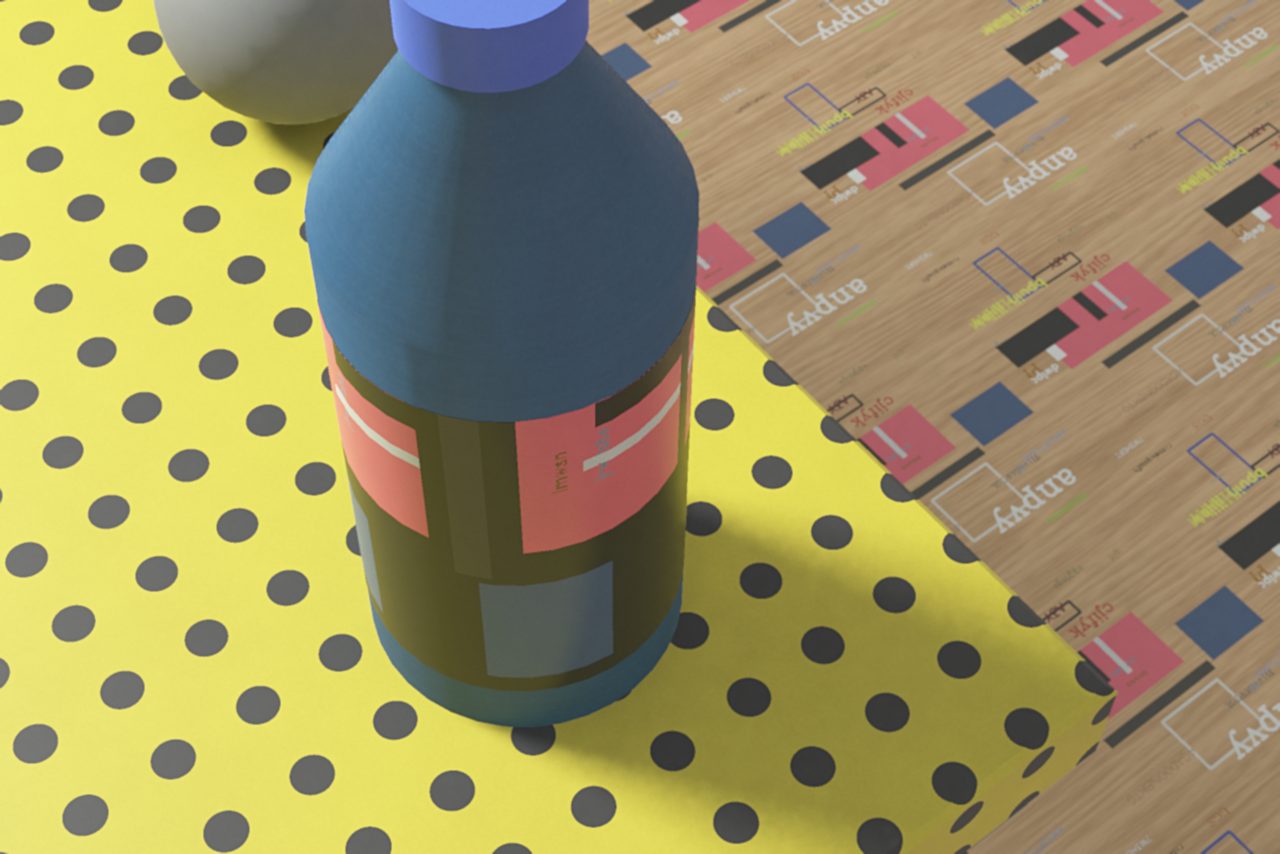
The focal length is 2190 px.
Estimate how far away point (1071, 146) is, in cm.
160.2
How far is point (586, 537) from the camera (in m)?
0.396
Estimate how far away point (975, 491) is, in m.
1.421
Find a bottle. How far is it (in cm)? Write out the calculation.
Location: (511, 358)
Edge pixels: (328, 363), (692, 363)
Span in pixels = 692 − 328 = 364 px
Physical span ≈ 6.3 cm
Distance from the camera = focal length × physical span / span in pixels = 2190 × 6.3 / 364 = 37.9 cm
